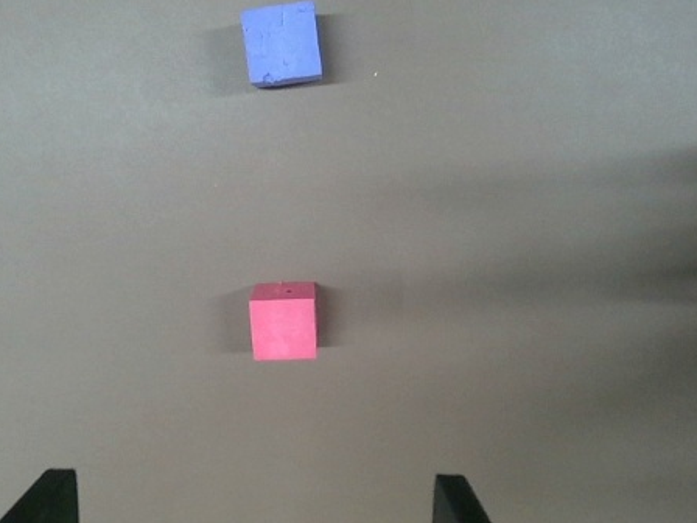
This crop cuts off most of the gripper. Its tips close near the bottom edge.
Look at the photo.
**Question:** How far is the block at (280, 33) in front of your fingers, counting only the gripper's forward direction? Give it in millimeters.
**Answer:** 356

